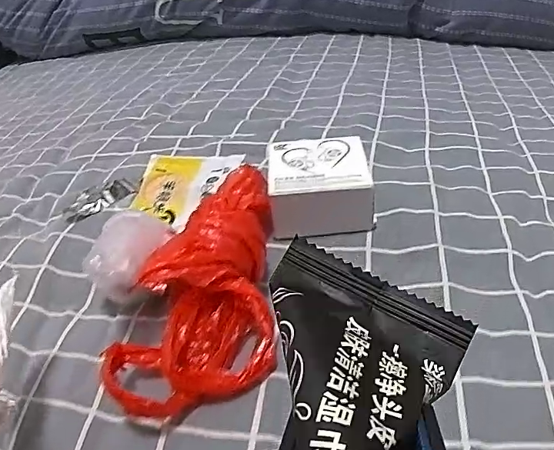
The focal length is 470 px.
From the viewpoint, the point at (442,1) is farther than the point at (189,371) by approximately 0.493 m.
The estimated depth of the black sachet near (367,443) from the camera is 0.098 m.
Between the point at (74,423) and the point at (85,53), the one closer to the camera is the point at (74,423).
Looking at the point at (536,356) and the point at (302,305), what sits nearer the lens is the point at (302,305).
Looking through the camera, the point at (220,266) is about 0.257 m away.
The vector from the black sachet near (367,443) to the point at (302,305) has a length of 0.041 m.
